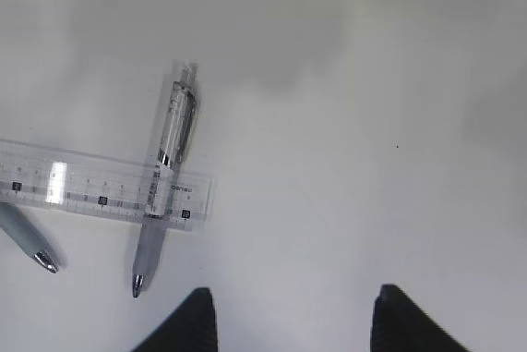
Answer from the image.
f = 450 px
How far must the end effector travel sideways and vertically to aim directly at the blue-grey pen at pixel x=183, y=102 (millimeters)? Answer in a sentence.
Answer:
In the wrist camera view, aligning the jaws with the blue-grey pen at pixel x=183, y=102 takes a move of 64 millimeters left and 15 millimeters up.
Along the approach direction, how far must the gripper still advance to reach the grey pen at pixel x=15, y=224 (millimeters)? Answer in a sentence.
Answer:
The grey pen at pixel x=15, y=224 lies ahead of the gripper tips, along the gripper axis, by 154 millimeters.
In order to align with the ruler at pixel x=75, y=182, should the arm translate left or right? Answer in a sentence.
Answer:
To line up with the ruler at pixel x=75, y=182, the gripper must shift left.
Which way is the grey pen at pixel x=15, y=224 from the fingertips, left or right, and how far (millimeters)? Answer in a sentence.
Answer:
The left-right offset of the grey pen at pixel x=15, y=224 with respect to the end effector is 167 millimeters left.
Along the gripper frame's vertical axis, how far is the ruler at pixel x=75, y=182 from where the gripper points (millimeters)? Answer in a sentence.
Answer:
The up/down move of the end effector in its own frame that lines it up with the ruler at pixel x=75, y=182 is 31 millimeters down.
